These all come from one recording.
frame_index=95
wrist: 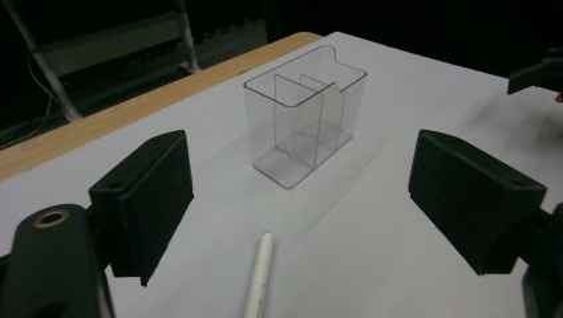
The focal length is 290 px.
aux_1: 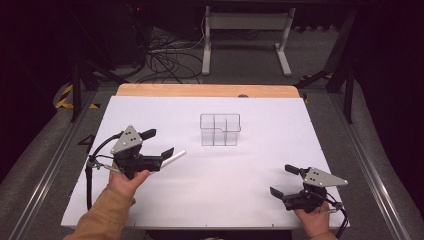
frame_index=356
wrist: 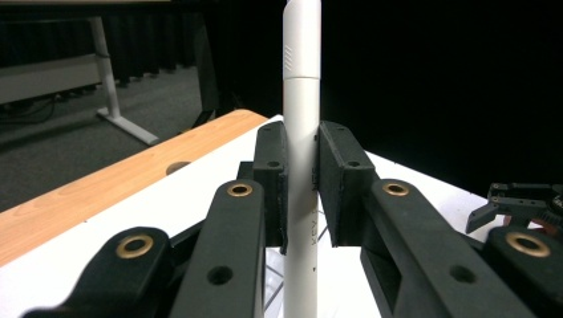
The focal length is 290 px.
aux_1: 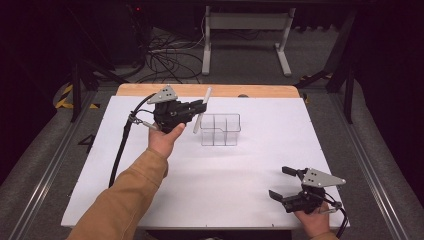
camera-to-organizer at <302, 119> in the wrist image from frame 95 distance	25.2 centimetres
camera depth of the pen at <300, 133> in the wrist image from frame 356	9.4 centimetres
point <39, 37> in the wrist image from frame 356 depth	163.2 centimetres
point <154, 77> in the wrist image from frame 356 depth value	245.7 centimetres
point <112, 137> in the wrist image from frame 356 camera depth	162.8 centimetres
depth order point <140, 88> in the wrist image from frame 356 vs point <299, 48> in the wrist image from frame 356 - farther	point <140, 88> in the wrist image from frame 356
